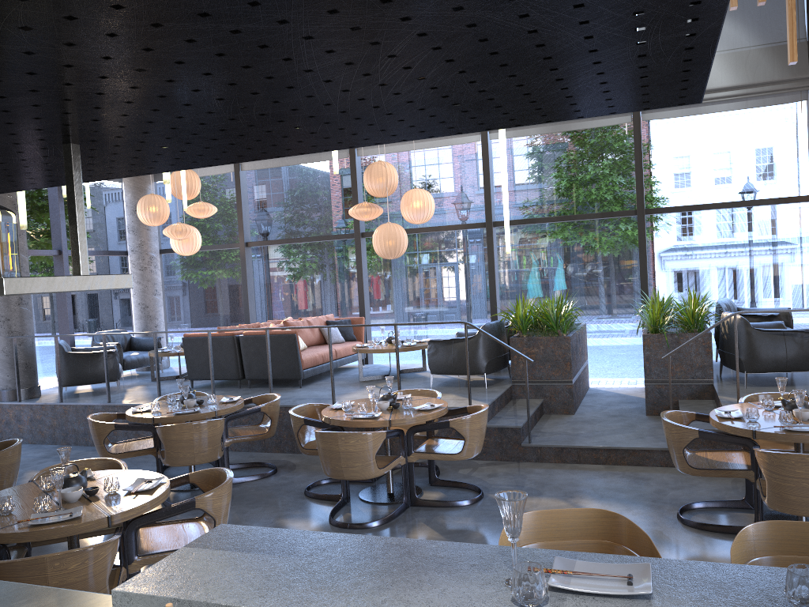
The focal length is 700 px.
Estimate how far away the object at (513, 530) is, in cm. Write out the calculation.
Edge pixels: (497, 492), (516, 568)
Physical size ≈ 19.7 cm
Apparent size = √((516 - 497)² + (568 - 492)²) = 78 px
Distance = focal length · physical size / apparent size = 700 · 19.7 / 78 = 176.8 cm
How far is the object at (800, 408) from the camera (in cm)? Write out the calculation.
Edge pixels: (800, 389), (800, 422)
Physical size ≈ 21.5 cm
Apparent size = 422 - 389 = 33 px
Distance = focal length · physical size / apparent size = 700 · 21.5 / 33 = 456.1 cm
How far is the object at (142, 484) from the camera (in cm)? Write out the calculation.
Edge pixels: (123, 489), (164, 479)
Physical size ≈ 24.3 cm
Apparent size = √((164 - 123)² + (489 - 479)²) = 42 px
Distance = focal length · physical size / apparent size = 700 · 24.3 / 42 = 405.0 cm
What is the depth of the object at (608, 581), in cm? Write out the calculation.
Edge pixels: (548, 575), (652, 582)
Physical size ≈ 25.9 cm
Apparent size = √((652 - 548)² + (582 - 575)²) = 104 px
Distance = focal length · physical size / apparent size = 700 · 25.9 / 104 = 174.3 cm
